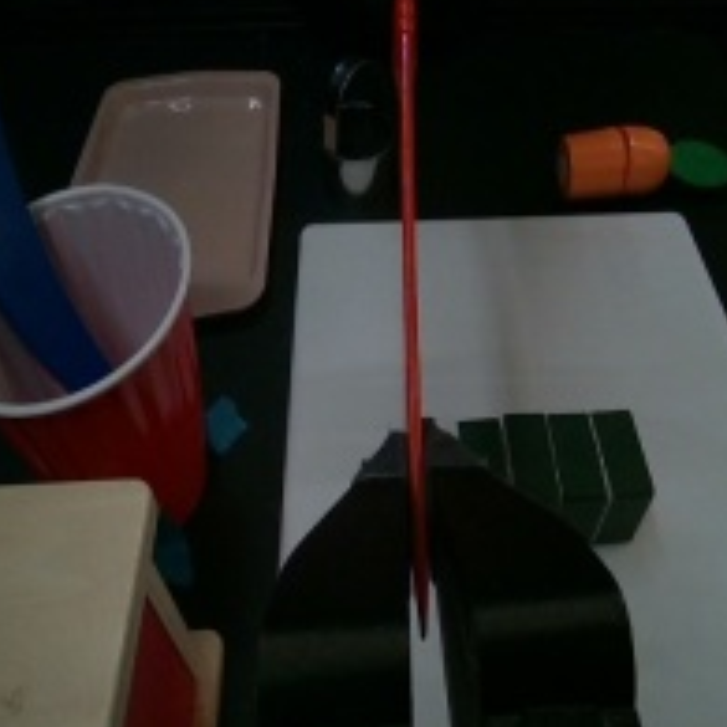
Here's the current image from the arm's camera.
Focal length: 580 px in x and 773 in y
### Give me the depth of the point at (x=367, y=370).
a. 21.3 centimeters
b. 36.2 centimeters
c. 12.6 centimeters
b

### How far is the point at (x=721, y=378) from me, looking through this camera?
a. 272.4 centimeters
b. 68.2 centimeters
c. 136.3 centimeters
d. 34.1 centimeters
d

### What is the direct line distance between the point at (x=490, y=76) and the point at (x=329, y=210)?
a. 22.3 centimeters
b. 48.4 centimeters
a

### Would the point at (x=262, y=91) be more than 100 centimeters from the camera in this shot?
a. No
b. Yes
a

